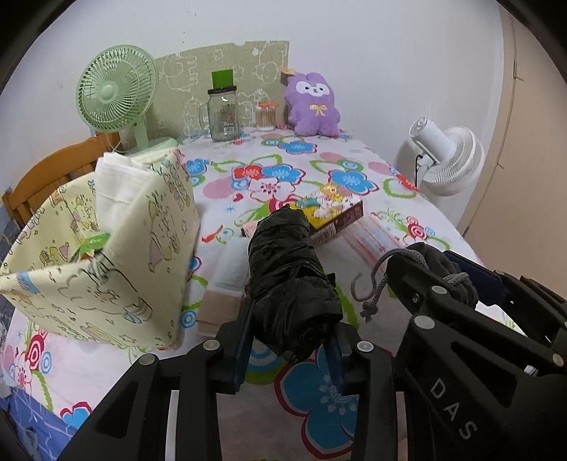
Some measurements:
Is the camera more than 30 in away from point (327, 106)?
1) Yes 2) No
2)
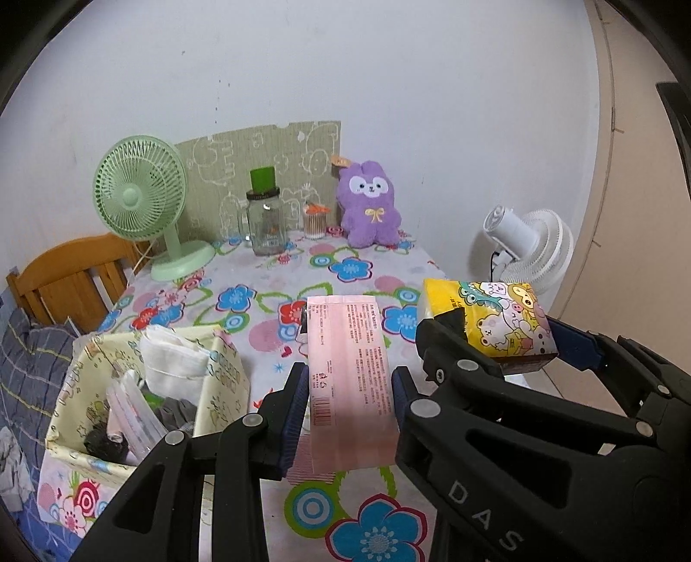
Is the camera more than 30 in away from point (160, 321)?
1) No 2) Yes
1)
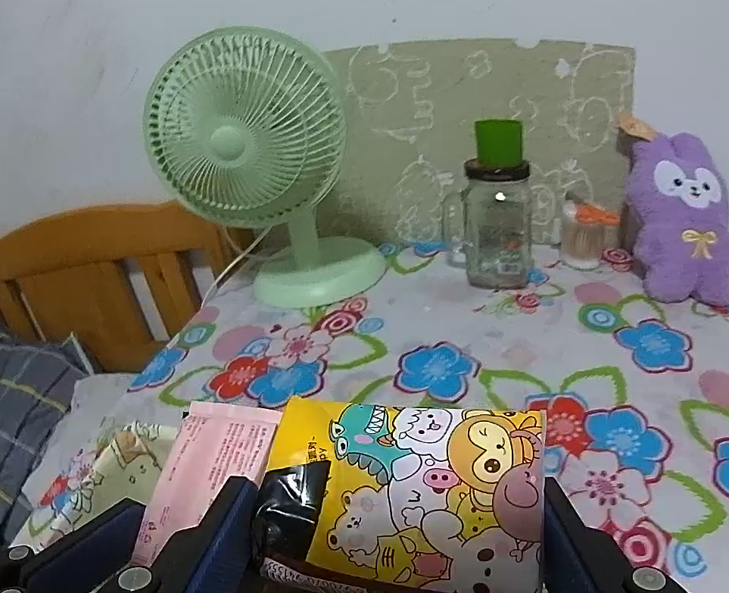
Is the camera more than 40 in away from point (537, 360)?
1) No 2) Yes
1)
